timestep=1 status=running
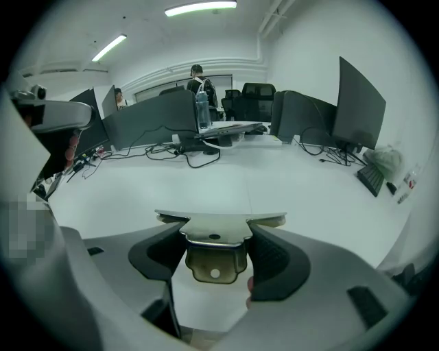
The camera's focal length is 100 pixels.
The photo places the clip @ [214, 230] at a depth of 9 cm.
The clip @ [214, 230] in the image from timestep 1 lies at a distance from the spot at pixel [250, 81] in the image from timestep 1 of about 368 cm.
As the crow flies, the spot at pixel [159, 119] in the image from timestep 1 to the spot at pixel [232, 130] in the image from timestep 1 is 37 cm.
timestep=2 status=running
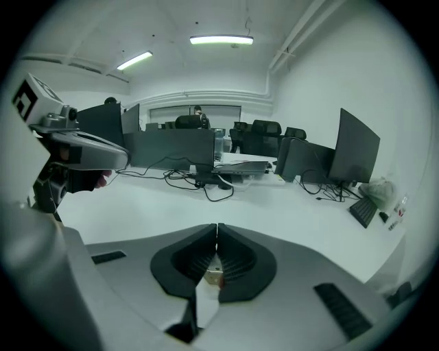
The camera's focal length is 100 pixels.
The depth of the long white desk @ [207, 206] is 37 cm.
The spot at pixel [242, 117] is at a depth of 310 cm.
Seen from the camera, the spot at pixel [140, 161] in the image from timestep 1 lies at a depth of 40 cm.
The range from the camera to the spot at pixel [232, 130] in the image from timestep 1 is 35 cm.
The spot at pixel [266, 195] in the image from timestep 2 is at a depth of 45 cm.
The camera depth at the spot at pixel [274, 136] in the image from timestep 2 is 111 cm.
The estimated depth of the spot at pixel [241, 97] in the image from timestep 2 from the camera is 268 cm.
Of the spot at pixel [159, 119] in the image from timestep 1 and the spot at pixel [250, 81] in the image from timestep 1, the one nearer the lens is the spot at pixel [159, 119] in the image from timestep 1.
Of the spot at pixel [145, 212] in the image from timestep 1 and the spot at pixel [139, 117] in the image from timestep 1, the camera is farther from the spot at pixel [139, 117] in the image from timestep 1.
